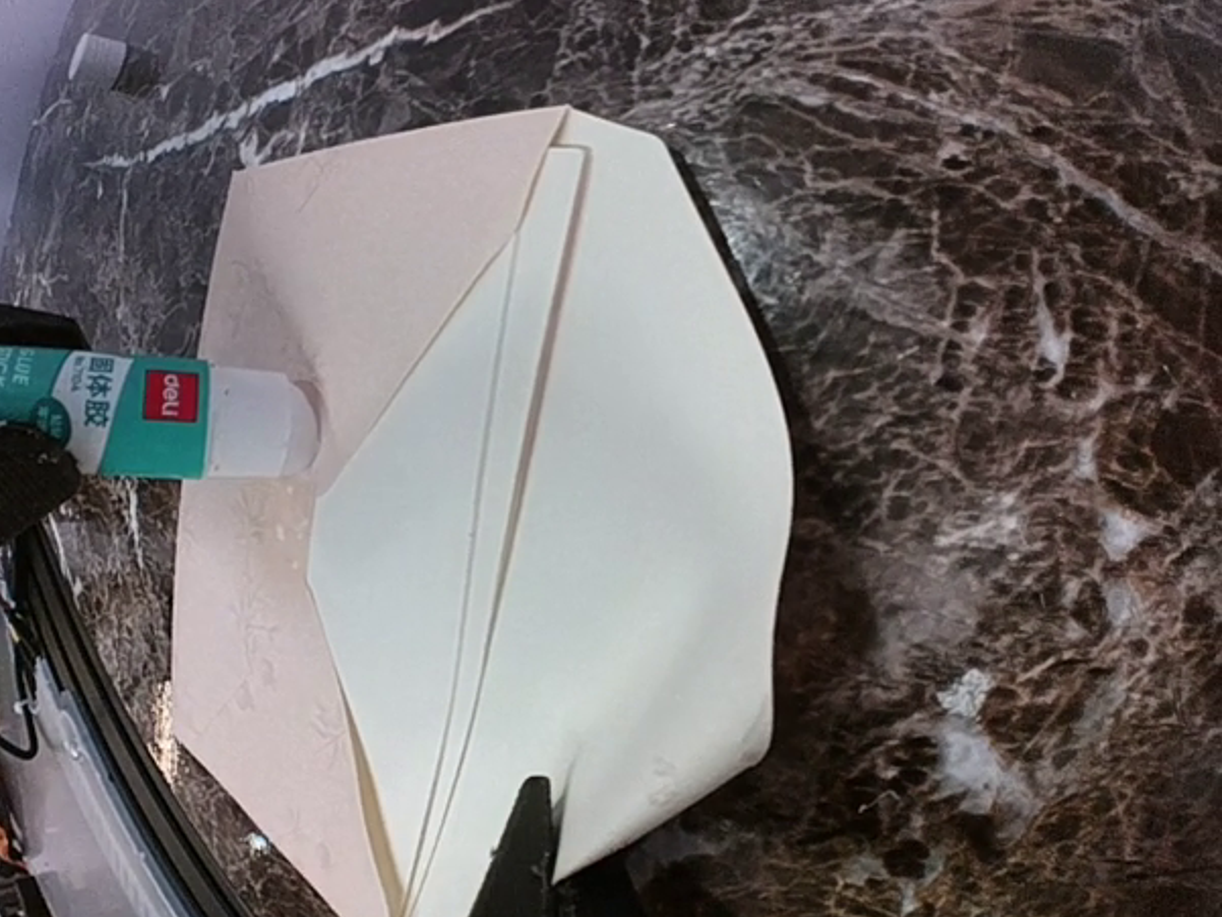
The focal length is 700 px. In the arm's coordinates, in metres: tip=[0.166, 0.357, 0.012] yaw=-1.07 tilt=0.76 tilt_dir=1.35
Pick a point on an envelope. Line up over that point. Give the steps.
Envelope: at (517, 580)
Where the gripper would land: (569, 794)
Gap right in the image ≈ -0.007 m
Gap up in the image ≈ 0.033 m
Image right, in the arm's axes = (cos(yaw), sin(yaw)) = (cos(-1.07), sin(-1.07)) = (0.480, -0.877)
Image up, in the arm's axes = (-sin(yaw), cos(yaw)) = (0.877, 0.480)
Move = gap right × image right + gap up × image up = -0.007 × (0.480, -0.877) + 0.033 × (0.877, 0.480) = (0.026, 0.022) m
Goal = tip + move = (0.166, 0.357) + (0.026, 0.022) = (0.192, 0.379) m
Length of the move = √(0.026² + 0.022²) = 0.034 m
Lined up before the move (within 0.02 m)? 0.034 ≥ 0.02, so no
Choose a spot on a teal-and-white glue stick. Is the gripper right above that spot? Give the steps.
Teal-and-white glue stick: at (147, 415)
Where the gripper would land: (569, 794)
Gap right in the image ≈ -0.064 m
Gap up in the image ≈ 0.059 m
Image right, in the arm's axes = (cos(yaw), sin(yaw)) = (cos(-1.07), sin(-1.07)) = (0.480, -0.877)
Image up, in the arm's axes = (-sin(yaw), cos(yaw)) = (0.877, 0.480)
Move = gap right × image right + gap up × image up = -0.064 × (0.480, -0.877) + 0.059 × (0.877, 0.480) = (0.021, 0.084) m
Goal = tip + move = (0.166, 0.357) + (0.021, 0.084) = (0.187, 0.441) m
Length of the move = √(0.021² + 0.084²) = 0.087 m
Lined up (within 0.02 m)? 0.087 ≥ 0.02, so no
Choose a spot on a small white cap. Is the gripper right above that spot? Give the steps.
Small white cap: at (100, 55)
Where the gripper would land: (569, 794)
Gap right in the image ≈ -0.247 m
Gap up in the image ≈ 0.238 m
Image right, in the arm's axes = (cos(yaw), sin(yaw)) = (cos(-1.07), sin(-1.07)) = (0.480, -0.877)
Image up, in the arm's axes = (-sin(yaw), cos(yaw)) = (0.877, 0.480)
Move = gap right × image right + gap up × image up = -0.247 × (0.480, -0.877) + 0.238 × (0.877, 0.480) = (0.090, 0.331) m
Goal = tip + move = (0.166, 0.357) + (0.090, 0.331) = (0.256, 0.688) m
Length of the move = √(0.090² + 0.331²) = 0.343 m
Lined up (within 0.02 m)? 0.343 ≥ 0.02, so no
